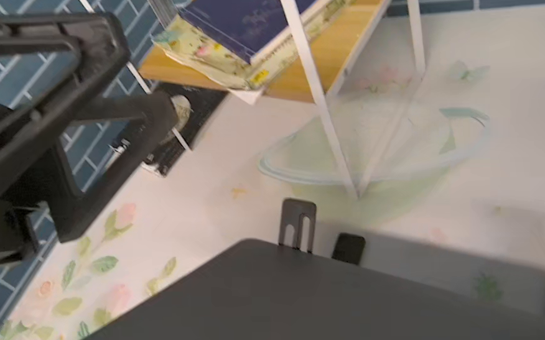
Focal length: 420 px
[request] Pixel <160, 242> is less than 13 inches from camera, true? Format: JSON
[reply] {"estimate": false}
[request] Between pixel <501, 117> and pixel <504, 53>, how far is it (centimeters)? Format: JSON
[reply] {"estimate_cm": 10.1}
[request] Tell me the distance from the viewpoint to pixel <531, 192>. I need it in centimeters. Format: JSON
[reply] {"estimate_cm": 47.1}
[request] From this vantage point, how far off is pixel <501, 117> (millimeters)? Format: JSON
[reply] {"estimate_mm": 530}
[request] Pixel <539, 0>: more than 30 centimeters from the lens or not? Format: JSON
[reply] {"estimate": true}
